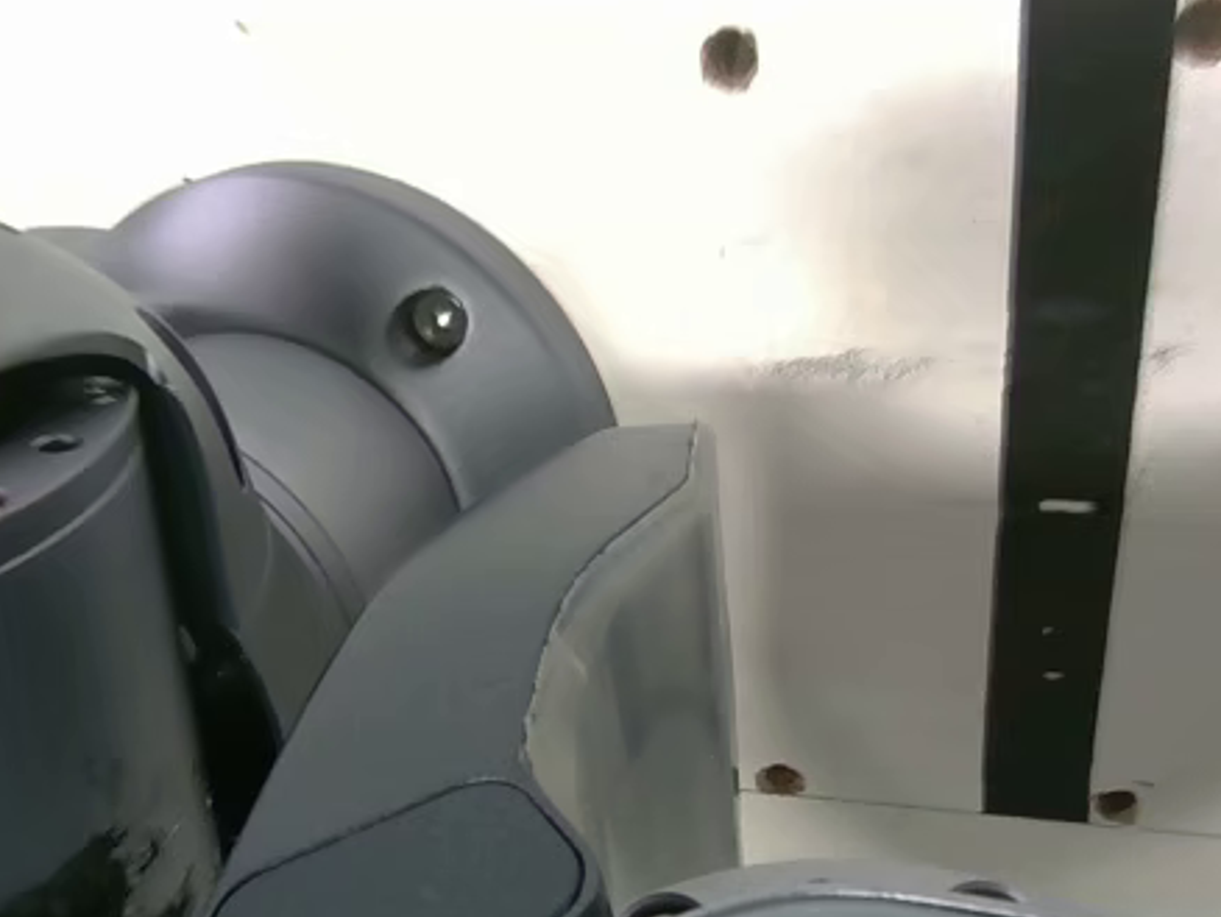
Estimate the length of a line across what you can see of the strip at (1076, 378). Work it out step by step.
Real size ≈ 1.9 cm
Opposite edges: (1008, 371), (1135, 385)
Apparent size = √((1135 − 1008)² + (385 − 371)²) = 128 px
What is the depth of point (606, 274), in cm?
17.6
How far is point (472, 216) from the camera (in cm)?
17.6
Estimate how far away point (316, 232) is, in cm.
16.8
